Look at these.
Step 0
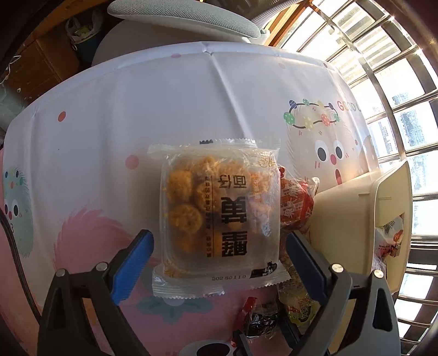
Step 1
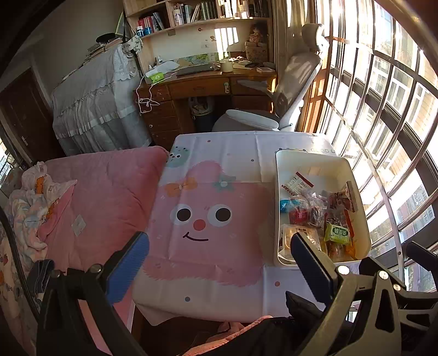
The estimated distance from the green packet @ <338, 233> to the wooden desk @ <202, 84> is 126.2 cm.
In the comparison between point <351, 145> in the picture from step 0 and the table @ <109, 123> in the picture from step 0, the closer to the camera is the table @ <109, 123> in the picture from step 0.
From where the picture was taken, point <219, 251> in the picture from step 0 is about 10.0 cm away.
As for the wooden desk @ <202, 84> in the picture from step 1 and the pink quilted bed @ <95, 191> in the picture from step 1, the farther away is the wooden desk.
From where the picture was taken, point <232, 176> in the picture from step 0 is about 10.7 cm away.
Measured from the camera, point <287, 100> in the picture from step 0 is 18.3 cm away.
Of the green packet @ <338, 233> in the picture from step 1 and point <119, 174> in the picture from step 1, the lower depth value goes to the green packet @ <338, 233> in the picture from step 1.
